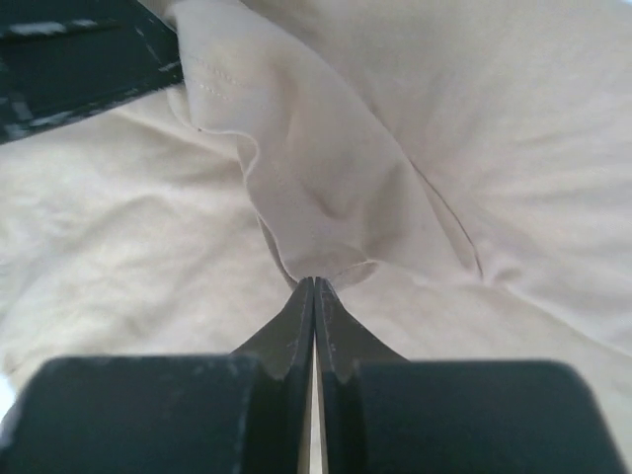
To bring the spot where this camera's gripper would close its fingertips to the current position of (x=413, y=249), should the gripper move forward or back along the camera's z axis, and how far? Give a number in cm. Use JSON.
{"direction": "forward", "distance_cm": 3.4}

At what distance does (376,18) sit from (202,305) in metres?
0.168

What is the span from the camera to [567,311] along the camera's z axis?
184mm

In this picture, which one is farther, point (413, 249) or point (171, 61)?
point (413, 249)

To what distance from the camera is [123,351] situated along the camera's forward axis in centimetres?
22.7

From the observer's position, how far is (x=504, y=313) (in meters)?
0.189

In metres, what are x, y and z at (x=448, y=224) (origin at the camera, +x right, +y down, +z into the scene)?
(0.063, -0.006, 0.184)

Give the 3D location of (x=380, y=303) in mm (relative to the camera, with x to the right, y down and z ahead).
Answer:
(32, 34, 199)

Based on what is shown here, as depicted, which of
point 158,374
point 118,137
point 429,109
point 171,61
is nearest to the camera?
point 158,374

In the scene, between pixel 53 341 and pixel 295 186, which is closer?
pixel 295 186

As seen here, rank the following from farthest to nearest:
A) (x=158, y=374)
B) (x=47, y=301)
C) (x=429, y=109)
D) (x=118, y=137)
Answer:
1. (x=47, y=301)
2. (x=118, y=137)
3. (x=429, y=109)
4. (x=158, y=374)

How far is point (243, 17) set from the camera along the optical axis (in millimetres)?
156

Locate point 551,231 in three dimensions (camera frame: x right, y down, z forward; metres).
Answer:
(0.108, -0.003, 0.177)

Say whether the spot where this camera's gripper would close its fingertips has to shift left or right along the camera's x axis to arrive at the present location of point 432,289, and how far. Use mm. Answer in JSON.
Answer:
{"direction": "right", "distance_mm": 59}

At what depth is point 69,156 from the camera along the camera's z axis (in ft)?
0.667

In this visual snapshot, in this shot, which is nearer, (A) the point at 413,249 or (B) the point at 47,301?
(A) the point at 413,249

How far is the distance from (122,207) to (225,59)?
0.332 ft

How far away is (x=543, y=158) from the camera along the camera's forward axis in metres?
0.171

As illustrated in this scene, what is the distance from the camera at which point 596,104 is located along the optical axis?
162 millimetres

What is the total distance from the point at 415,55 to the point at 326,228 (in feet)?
0.285

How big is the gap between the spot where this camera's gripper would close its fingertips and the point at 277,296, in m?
0.063

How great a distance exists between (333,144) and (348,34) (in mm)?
49

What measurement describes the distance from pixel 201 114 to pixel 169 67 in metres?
0.021

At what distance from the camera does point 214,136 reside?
0.612ft

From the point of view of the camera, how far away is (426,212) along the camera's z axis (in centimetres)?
17.9

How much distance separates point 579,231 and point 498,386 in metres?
0.179

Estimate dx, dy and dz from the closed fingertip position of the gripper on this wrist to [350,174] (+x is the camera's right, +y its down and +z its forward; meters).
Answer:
(0.016, -0.047, 0.031)
